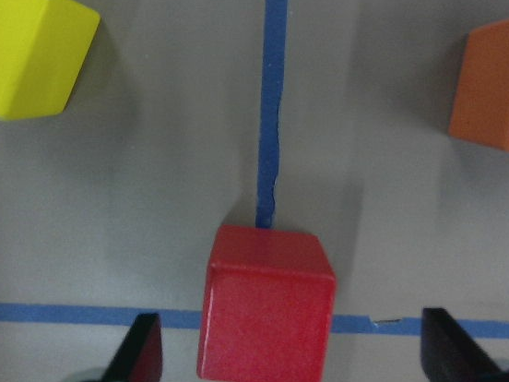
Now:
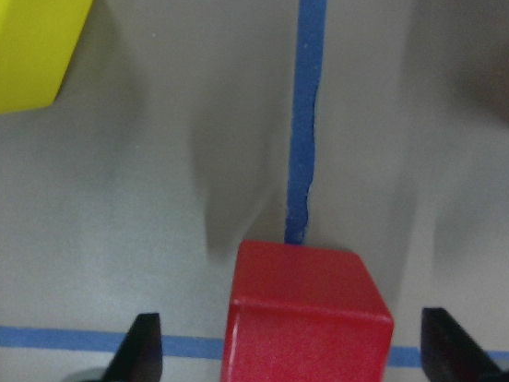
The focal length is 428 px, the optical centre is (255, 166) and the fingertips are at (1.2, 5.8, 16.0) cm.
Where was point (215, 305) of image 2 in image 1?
[197, 282]
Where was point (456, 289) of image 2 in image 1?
[398, 265]
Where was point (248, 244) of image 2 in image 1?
[225, 228]
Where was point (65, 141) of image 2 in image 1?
[71, 143]
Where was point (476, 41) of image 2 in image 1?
[406, 60]
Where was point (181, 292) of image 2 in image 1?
[169, 271]
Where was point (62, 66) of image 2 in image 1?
[71, 82]
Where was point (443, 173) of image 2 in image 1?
[384, 168]
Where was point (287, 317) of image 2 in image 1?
[253, 277]
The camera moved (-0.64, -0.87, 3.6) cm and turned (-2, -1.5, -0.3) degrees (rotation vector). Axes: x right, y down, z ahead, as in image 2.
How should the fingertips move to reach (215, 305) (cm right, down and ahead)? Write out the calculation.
In image 1: (197, 282)
Lens distortion: small
Corrected for the turn = (197, 282) rotated by (2, 1.5, 0.3) degrees = (208, 265)
Shift in y = 265 - 305 = -40 px
Pixels from centre = 265 - 166 = 99 px
Depth = (focal length * move down - pixels from centre * move ahead) / shift = (428 * (-0.87) - 99 * 3.6) / (-40) = (-372.36 - 356.4) / (-40) = -728.76 / (-40) = 18.2 cm
Right of the camera = (x - centre x) * depth / focal length = (215 - 255) * 18.2 / 428 = -1.7 cm
Down from the camera = (y - centre y) * depth / focal length = (305 - 166) * 18.2 / 428 = 5.9 cm
From the fingertips = (right, down, depth) - fingertips = (-1.7, 5.9, 18.2) - (1.2, 5.8, 16.0) = (-2.9, 0.1, 2.2) cm
Would the fingertips close on that exact spot? no
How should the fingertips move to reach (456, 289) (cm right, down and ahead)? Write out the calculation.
In image 1: (398, 265)
Lens distortion: small
Corrected for the turn = (398, 265) rotated by (2, 1.5, 0.3) degrees = (409, 251)
Shift in x = 409 - 456 = -47 px
Pixels from centre = 409 - 255 = 154 px
Depth = (focal length * move right - pixels from centre * move ahead) / shift = (428 * (-0.64) - 154 * 3.6) / (-47) = (-273.92 - 554.4) / (-47) = -828.32 / (-47) = 17.6 cm
Right of the camera = (x - centre x) * depth / focal length = (456 - 255) * 17.6 / 428 = 8.3 cm
Down from the camera = (y - centre y) * depth / focal length = (289 - 166) * 17.6 / 428 = 5.1 cm
From the fingertips = (right, down, depth) - fingertips = (8.3, 5.1, 17.6) - (1.2, 5.8, 16.0) = (7.1, -0.7, 1.6) cm
Would the fingertips close on that exact spot? no
